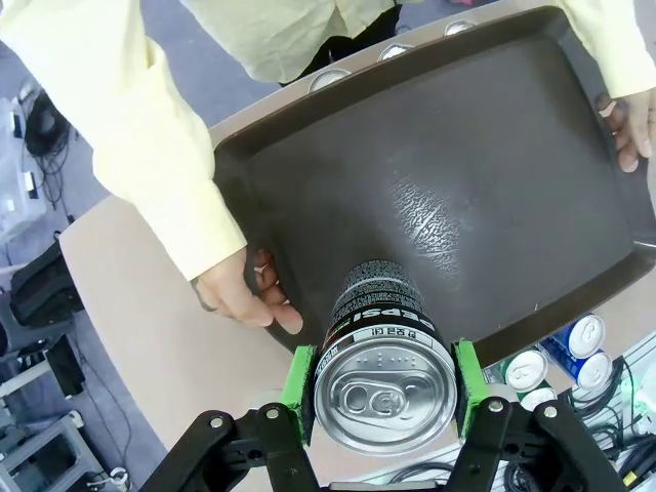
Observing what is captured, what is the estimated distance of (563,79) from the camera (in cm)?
27.9

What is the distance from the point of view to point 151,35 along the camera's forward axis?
130.5 centimetres

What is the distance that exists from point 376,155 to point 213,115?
3.917ft

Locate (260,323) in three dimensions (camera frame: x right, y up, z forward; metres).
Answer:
(-0.053, -0.060, 0.295)

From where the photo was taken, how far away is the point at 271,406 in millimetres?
104

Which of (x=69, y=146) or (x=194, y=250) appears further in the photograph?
(x=69, y=146)

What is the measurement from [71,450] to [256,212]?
2.21 meters

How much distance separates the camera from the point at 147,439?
5.416 ft

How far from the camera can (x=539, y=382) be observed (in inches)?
13.57

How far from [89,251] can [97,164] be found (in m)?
0.37

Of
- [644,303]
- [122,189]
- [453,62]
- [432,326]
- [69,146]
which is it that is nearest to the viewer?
[432,326]

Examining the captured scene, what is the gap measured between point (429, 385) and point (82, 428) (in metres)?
2.43

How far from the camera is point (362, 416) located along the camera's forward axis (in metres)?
0.12

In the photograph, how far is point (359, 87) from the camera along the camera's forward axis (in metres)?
0.29

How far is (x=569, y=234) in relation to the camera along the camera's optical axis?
0.989 feet

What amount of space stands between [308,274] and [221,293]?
91mm

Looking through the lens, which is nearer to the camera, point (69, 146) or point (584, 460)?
point (584, 460)

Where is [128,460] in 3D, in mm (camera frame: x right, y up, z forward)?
(-1152, -1228, 1704)

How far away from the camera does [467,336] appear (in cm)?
32.7

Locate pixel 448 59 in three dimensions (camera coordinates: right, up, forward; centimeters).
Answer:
(10.9, 16.9, 28.9)

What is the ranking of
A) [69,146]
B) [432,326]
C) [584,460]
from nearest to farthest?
1. [584,460]
2. [432,326]
3. [69,146]

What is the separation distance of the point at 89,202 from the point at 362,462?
5.260 feet

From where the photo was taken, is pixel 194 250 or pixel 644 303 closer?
pixel 194 250
